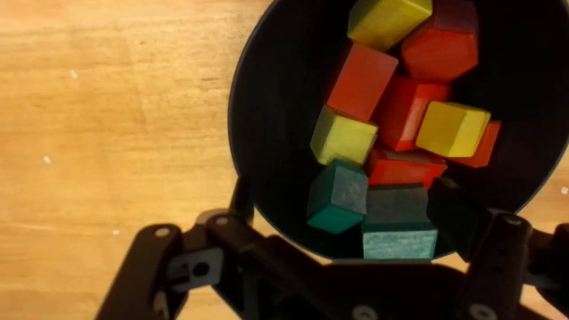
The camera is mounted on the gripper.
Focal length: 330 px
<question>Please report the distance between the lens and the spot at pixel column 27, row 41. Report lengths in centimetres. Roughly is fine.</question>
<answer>around 21 centimetres</answer>
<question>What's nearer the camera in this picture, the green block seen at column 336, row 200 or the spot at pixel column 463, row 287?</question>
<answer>the spot at pixel column 463, row 287</answer>
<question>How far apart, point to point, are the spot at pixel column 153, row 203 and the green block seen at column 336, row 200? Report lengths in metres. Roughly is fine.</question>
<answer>around 0.16 metres</answer>
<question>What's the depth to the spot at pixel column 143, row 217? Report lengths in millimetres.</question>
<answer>around 268 millimetres</answer>
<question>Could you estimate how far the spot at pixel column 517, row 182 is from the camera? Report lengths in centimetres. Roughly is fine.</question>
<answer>around 19 centimetres</answer>
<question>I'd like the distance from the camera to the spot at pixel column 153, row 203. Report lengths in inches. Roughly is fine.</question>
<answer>around 10 inches</answer>
